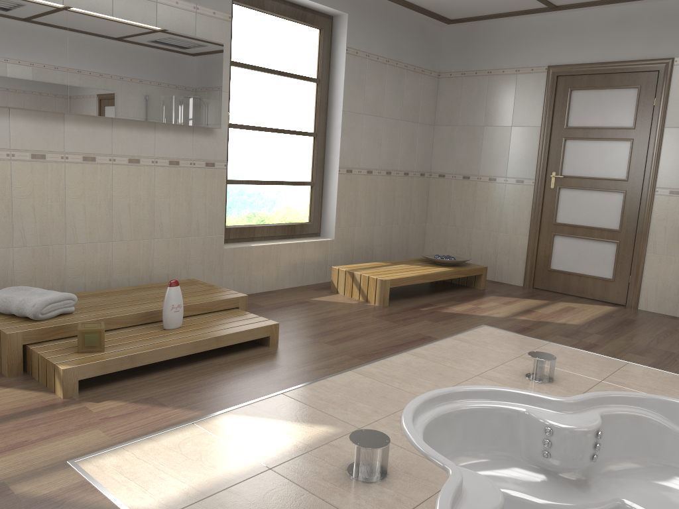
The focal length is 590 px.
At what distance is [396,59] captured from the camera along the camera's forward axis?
579 cm

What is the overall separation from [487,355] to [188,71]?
272cm

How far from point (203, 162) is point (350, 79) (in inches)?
69.1

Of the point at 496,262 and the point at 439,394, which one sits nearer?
the point at 439,394

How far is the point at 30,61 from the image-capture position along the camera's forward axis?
3.28m

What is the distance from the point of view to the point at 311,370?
10.4 ft

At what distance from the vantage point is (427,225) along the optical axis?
6.59 meters

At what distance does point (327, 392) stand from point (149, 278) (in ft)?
6.08

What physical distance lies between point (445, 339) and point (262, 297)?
5.15 feet

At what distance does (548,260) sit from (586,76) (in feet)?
5.65

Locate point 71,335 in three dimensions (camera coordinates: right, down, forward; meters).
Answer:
(-1.37, 0.41, 3.01)

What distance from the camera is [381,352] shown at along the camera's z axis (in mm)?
3528

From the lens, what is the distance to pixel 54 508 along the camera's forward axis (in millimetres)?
1823

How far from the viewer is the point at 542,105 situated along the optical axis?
5.62 m

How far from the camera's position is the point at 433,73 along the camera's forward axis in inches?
247

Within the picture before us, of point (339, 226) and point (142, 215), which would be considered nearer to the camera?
point (142, 215)

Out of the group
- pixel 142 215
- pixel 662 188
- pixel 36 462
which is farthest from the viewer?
pixel 662 188

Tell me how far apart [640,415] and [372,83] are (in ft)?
12.3

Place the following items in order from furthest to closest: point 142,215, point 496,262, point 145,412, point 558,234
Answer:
point 496,262 → point 558,234 → point 142,215 → point 145,412

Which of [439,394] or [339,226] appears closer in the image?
[439,394]

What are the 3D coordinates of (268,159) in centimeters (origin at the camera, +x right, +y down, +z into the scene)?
(-61, -81, 500)

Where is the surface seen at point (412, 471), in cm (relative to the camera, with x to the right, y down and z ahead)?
(27, 80, 218)

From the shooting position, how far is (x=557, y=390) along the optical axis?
3.10 meters
